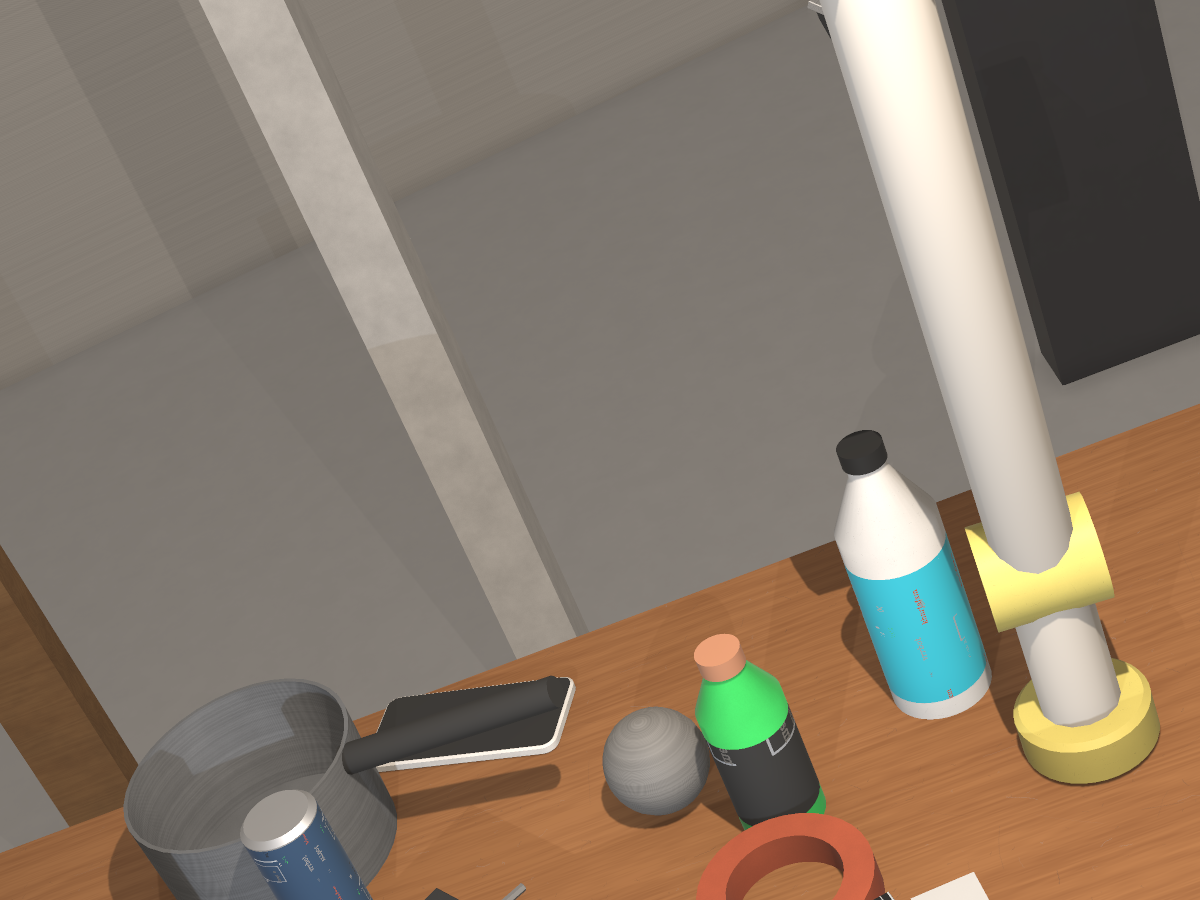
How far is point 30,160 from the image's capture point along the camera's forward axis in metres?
4.460

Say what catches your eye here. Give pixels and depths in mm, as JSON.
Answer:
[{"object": "ball", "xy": [656, 761], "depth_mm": 1414}]

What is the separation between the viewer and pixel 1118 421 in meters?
3.204

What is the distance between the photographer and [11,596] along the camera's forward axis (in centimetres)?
265.8

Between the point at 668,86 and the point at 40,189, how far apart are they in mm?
1358

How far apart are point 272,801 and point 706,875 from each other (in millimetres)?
283

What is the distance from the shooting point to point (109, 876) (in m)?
1.613

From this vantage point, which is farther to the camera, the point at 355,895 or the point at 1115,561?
the point at 1115,561

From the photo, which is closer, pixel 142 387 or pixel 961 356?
pixel 961 356

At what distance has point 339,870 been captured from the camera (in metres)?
1.393

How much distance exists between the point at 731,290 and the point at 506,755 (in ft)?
7.969

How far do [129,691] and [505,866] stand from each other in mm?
2181

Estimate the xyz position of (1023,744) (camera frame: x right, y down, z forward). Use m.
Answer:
(0.267, 0.186, 1.366)

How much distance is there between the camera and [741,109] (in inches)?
177.79

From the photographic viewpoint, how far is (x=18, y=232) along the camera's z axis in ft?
14.824

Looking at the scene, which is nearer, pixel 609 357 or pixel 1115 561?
pixel 1115 561

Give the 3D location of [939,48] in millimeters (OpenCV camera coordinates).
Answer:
(158, -187, 1006)

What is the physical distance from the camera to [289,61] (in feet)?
7.830
